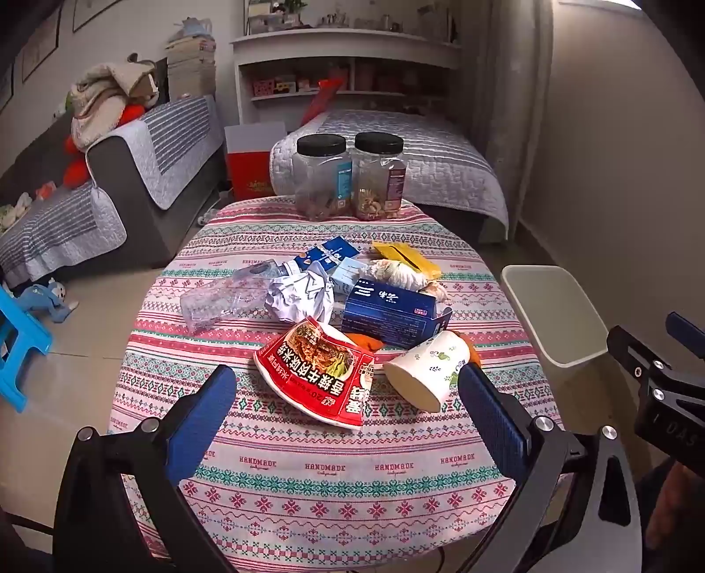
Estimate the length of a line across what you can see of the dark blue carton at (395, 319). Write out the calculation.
Real span ≈ 7.2 cm
Endpoints: (389, 344), (404, 289)
Apparent span = √((404 − 389)² + (344 − 289)²) = 57 px
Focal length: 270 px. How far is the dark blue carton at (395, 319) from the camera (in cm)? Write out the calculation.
Depth = focal length × real span ÷ apparent span = 270 × 7.2 ÷ 57 = 34.1 cm
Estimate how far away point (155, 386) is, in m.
0.28
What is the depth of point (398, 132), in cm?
61.5
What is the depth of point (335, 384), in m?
0.26
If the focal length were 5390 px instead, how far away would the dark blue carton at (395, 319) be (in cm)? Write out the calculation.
Depth = focal length × real span ÷ apparent span = 5390 × 7.2 ÷ 57 = 680.8 cm
